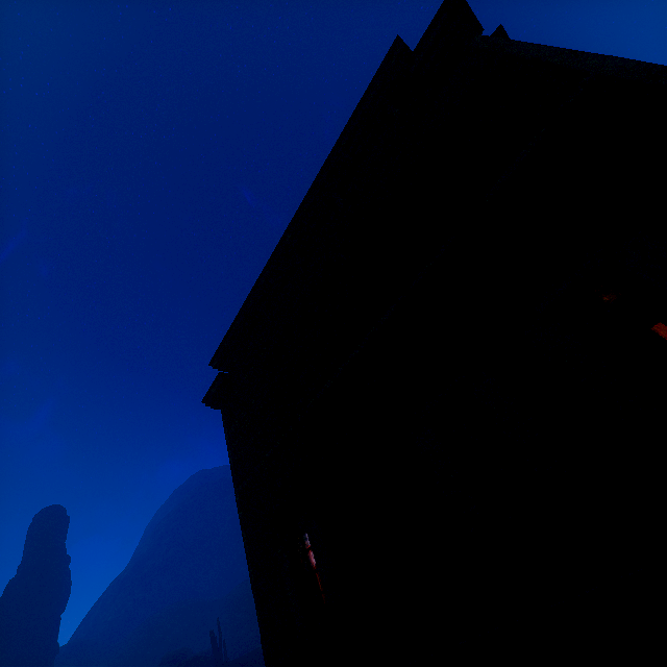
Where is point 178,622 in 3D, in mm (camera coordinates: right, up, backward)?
(-29352, -54850, -63250)

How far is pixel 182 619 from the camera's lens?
63906 mm

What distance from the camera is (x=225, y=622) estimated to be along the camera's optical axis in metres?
58.5

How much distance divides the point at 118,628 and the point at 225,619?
3480 centimetres

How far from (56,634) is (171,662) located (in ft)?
69.9

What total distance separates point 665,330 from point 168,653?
72103mm

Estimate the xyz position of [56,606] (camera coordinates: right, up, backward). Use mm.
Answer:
(-45425, -44741, -54750)

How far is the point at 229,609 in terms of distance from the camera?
6025 cm

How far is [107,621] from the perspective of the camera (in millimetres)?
75688

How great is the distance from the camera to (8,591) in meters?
53.9

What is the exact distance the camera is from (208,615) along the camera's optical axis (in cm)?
6469

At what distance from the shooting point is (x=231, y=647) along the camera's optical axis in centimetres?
5275

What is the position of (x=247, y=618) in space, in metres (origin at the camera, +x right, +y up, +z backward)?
(-14.32, -47.46, -55.53)

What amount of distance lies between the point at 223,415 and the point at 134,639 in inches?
3283

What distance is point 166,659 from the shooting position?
1924 inches

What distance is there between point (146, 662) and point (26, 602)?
71.8ft

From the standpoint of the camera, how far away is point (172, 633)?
2411 inches
